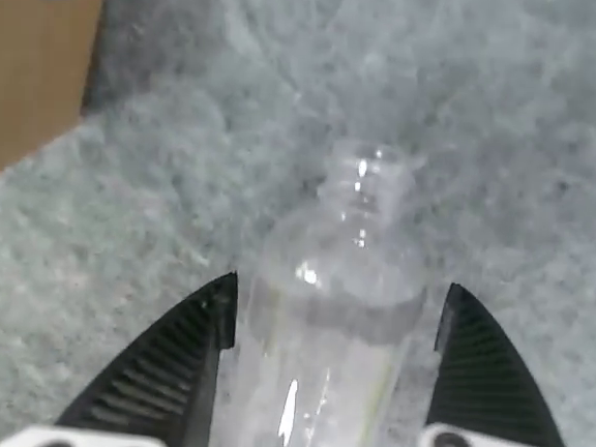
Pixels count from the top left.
Question: Need depth of the uncapped bottle @ x=352, y=243 from the camera. In centimetres, please. Number only.
Answer: 12.9

Question: Point x=31, y=48 — depth, in centimetres? Number only.
Answer: 8.8

Question: Checking: how far is point x=39, y=194 from my camera right now, in centimetres? Number only.
Answer: 13.3

Question: The uncapped bottle @ x=352, y=243 to point x=305, y=61, how far, in centimetres? Number only.
Answer: 5.0

